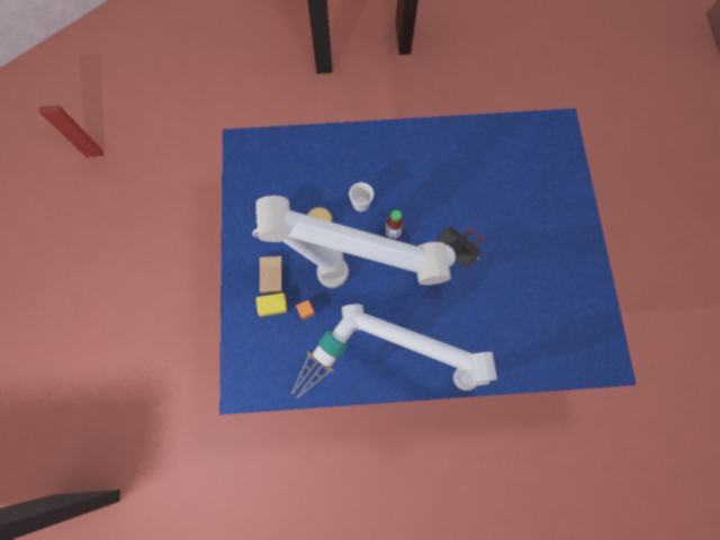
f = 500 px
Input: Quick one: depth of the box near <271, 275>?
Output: roughly 1.62 m
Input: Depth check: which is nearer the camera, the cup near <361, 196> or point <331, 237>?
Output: point <331, 237>
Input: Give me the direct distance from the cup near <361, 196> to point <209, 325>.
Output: roughly 1.17 m
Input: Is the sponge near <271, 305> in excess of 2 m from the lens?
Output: nope
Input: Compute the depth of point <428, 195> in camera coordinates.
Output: roughly 1.72 m
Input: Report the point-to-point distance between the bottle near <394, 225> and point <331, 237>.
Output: roughly 0.46 m
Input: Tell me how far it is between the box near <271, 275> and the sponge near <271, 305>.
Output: roughly 0.10 m
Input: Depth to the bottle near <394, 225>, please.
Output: roughly 1.56 m
